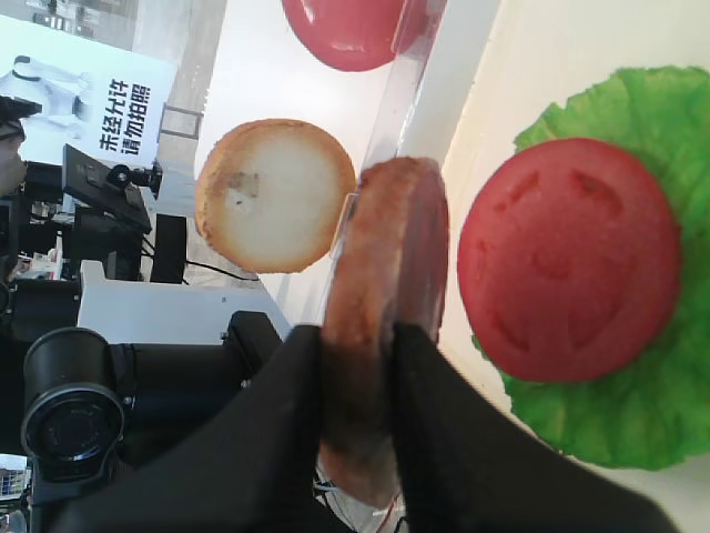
Query: For this image, determine the depth of the spot at (571, 224). Report lengths in centimeters.
Result: 17.4
Query: Distance of the spot at (262, 241) from the lens, in centimeters?
Result: 31.6
Query: For this image, is the camera closer to the spot at (52, 359) or not, when compared with the spot at (341, 446)? Return a boolean.
Result: false
Query: Depth of the spot at (454, 404) from the viewer, in centimeters?
Result: 8.4
Query: The spot at (175, 324) farther than the spot at (323, 283) by, in centimeters?
Result: 53.9
Query: What's the length of the vector from the spot at (323, 283) to the spot at (571, 224), in centimeters?
Result: 23.1
Query: What is the Euclidean distance between the spot at (52, 359) and the spot at (454, 404), in centimeters?
Result: 40.2
Query: Give the 3D distance separating the spot at (262, 241) and the spot at (175, 324). Report lengths in centimeters.
Result: 67.0
